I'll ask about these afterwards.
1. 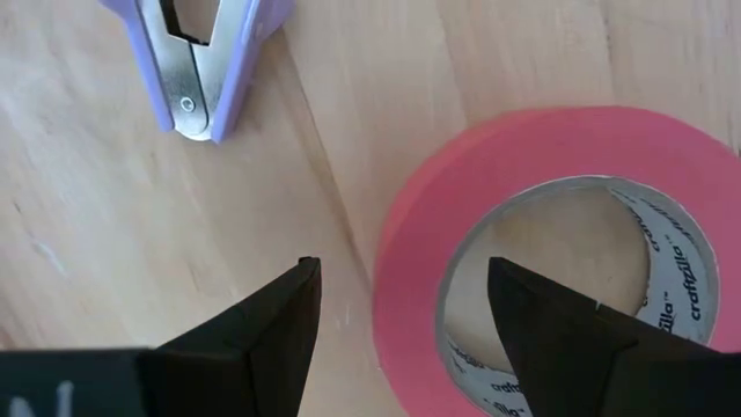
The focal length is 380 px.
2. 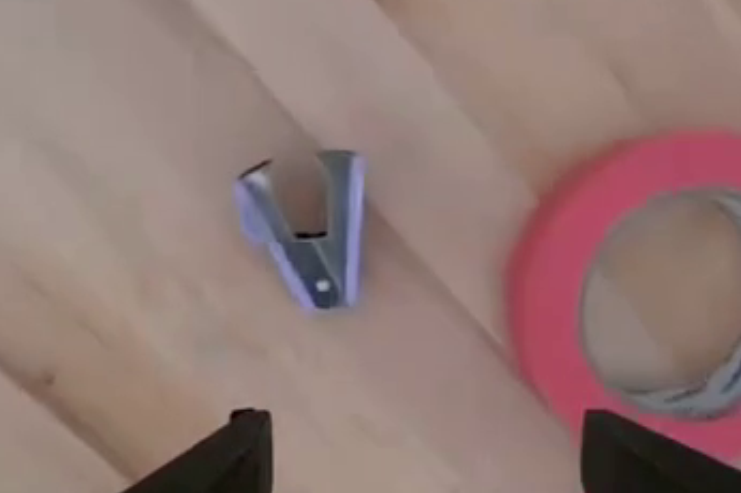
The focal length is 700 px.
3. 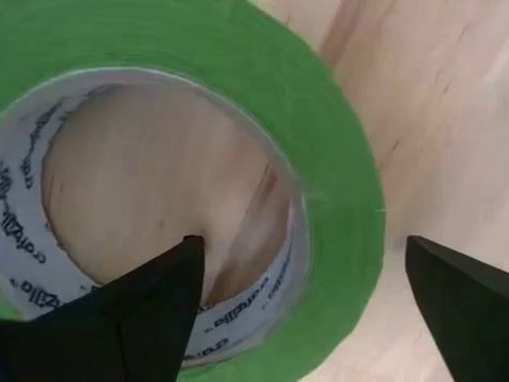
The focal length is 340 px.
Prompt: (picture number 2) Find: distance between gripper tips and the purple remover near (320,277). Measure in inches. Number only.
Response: 5.4

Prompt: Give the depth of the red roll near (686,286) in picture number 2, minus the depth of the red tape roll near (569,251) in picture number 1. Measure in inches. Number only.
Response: 5.1

